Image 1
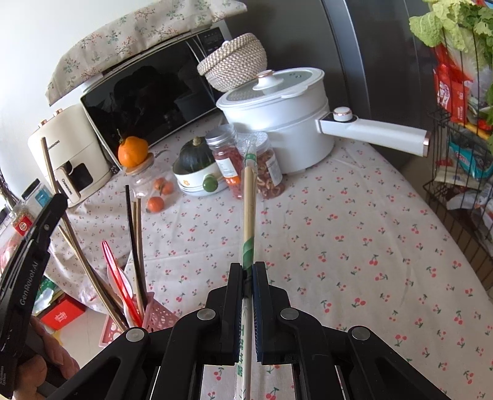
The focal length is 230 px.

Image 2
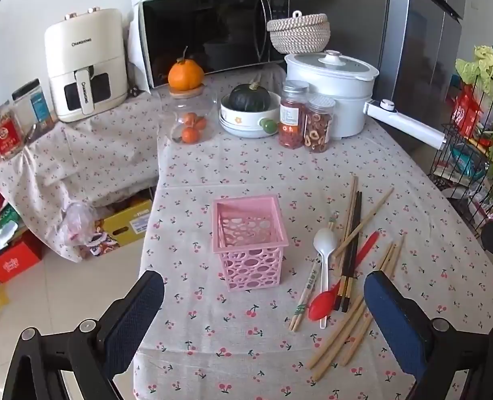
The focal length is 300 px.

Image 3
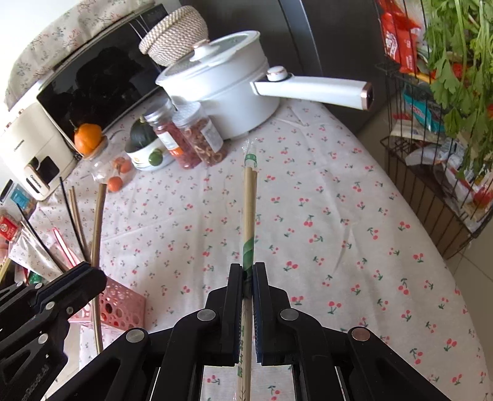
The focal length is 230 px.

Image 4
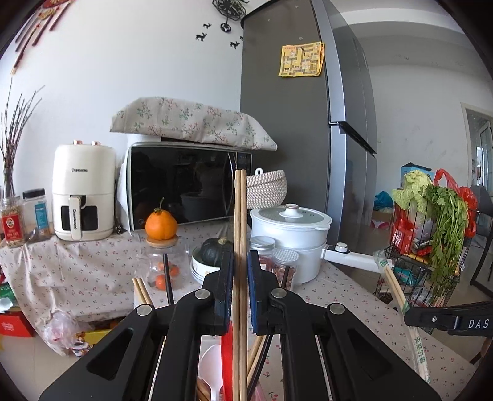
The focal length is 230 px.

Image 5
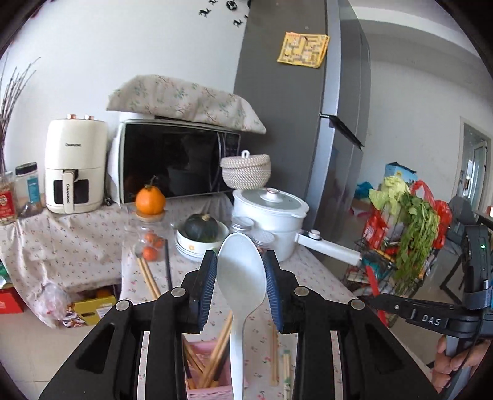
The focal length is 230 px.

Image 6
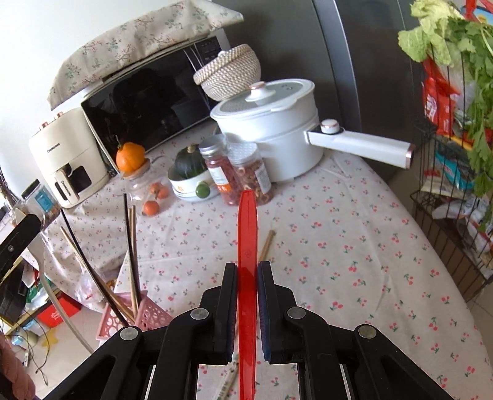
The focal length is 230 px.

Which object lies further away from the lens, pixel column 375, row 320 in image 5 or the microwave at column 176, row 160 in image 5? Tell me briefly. The microwave at column 176, row 160 in image 5 is the more distant one.
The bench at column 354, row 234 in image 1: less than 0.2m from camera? No.
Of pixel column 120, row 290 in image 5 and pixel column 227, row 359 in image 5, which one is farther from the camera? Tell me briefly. Pixel column 120, row 290 in image 5 is the more distant one.
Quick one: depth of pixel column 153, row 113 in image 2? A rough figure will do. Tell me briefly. Approximately 0.65m.
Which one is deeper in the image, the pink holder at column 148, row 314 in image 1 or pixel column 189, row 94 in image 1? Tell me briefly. Farther: pixel column 189, row 94 in image 1
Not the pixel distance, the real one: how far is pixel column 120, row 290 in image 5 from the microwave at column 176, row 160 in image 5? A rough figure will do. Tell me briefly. Roughly 0.53m.
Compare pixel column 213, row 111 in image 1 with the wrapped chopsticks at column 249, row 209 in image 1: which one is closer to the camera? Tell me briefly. The wrapped chopsticks at column 249, row 209 in image 1, it seems.
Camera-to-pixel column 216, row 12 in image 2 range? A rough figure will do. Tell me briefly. 0.52m or so.
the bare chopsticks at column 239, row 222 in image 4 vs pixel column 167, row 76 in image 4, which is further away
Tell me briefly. Pixel column 167, row 76 in image 4 is the farther one.
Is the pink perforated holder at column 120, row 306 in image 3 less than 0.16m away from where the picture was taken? No.
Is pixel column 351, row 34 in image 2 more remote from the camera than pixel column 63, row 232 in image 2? Yes.
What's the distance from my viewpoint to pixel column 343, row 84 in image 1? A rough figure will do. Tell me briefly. Somewhere near 0.54m.
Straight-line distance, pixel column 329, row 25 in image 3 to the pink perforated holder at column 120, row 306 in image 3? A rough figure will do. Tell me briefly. Somewhere around 0.75m.
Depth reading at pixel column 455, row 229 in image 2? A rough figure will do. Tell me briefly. I'd say 0.34m.
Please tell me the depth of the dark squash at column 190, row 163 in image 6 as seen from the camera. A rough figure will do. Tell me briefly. I'd estimate 0.52m.
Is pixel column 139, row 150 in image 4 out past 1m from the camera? No.
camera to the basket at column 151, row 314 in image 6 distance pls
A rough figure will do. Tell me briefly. Estimated at 0.26m.
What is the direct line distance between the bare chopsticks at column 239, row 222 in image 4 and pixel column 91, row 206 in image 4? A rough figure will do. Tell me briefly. Around 0.54m, point to point.
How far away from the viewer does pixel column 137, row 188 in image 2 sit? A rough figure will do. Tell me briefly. About 0.71m from the camera.
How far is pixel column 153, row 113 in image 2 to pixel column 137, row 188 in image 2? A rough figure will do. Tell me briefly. roughly 0.23m
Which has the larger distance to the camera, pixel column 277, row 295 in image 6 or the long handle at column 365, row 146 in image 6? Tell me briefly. The long handle at column 365, row 146 in image 6, by depth.
